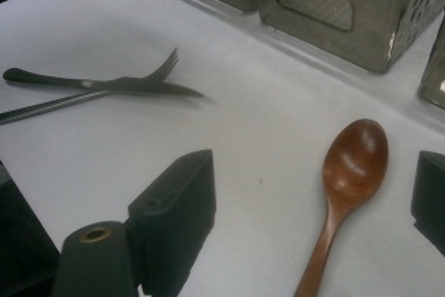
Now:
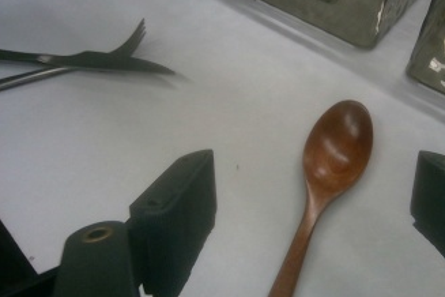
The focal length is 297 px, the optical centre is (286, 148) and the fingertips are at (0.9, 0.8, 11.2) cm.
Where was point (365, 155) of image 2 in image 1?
[381, 170]
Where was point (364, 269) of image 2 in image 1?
[382, 277]
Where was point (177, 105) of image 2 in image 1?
[204, 125]
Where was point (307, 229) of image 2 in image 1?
[327, 239]
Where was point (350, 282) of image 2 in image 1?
[369, 290]
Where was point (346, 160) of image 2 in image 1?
[363, 173]
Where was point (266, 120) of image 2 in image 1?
[286, 138]
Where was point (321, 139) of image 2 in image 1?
[340, 155]
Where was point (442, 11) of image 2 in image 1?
out of view
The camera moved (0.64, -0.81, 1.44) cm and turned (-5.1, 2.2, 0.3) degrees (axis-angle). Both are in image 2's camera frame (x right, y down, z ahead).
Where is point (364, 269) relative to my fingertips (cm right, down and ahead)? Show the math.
Same point in image 1: (382, 277)
Lens distortion: small
Corrected for the turn = (382, 277) rotated by (5.1, -2.2, -0.3) degrees = (367, 245)
Parallax in y = 245 - 269 = -24 px
Pixels from centre = 245 - 148 = 97 px
Depth = (focal length × move down - pixels from centre × move ahead) / parallax = (297 × (-0.81) - 97 × 1.44) / (-24) = (-240.57 - 139.68) / (-24) = -380.25 / (-24) = 15.8 cm
Right of the camera = (x - centre x) × depth / focal length = (364 - 286) × 15.8 / 297 = 4.1 cm
Down from the camera = (y - centre y) × depth / focal length = (269 - 148) × 15.8 / 297 = 6.4 cm
Offset = (right, down, depth) - fingertips = (4.1, 6.4, 15.8) - (0.9, 0.8, 11.2) = (3.2, 5.6, 4.6) cm
Between the fingers? no
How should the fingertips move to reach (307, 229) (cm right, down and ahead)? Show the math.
Same point in image 1: (327, 239)
Lens distortion: small
Corrected for the turn = (327, 239) rotated by (5.1, -2.2, -0.3) degrees = (315, 210)
Parallax in y = 210 - 229 = -19 px
Pixels from centre = 210 - 148 = 62 px
Depth = (focal length × move down - pixels from centre × move ahead) / parallax = (297 × (-0.81) - 62 × 1.44) / (-19) = (-240.57 - 89.28) / (-19) = -329.85 / (-19) = 17.4 cm
Right of the camera = (x - centre x) × depth / focal length = (307 - 286) × 17.4 / 297 = 1.2 cm
Down from the camera = (y - centre y) × depth / focal length = (229 - 148) × 17.4 / 297 = 4.7 cm
Offset = (right, down, depth) - fingertips = (1.2, 4.7, 17.4) - (0.9, 0.8, 11.2) = (0.3, 3.9, 6.2) cm
Between the fingers? no
